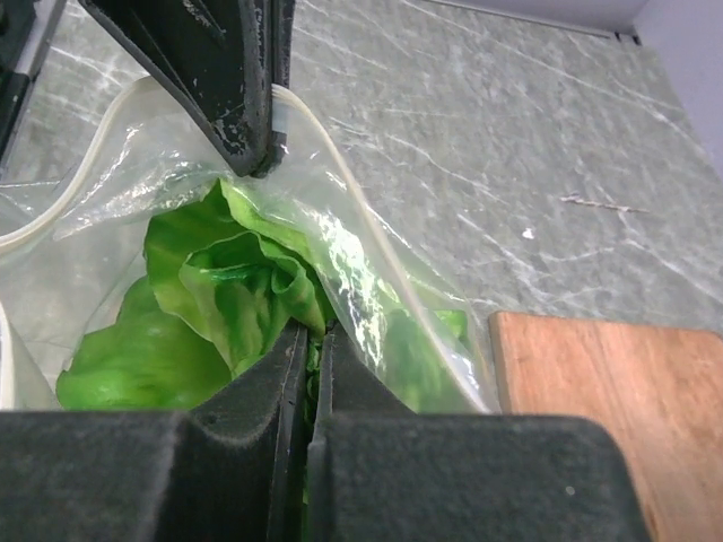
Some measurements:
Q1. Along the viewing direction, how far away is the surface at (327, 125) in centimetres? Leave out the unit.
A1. 45.3

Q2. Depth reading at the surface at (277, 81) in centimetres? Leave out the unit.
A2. 14.2

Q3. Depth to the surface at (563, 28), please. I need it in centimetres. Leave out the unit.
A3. 64.2

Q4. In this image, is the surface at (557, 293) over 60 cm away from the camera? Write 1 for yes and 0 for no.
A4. 0

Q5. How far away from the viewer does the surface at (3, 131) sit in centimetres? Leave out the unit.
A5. 35.9

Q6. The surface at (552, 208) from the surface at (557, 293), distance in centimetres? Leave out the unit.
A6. 9.3

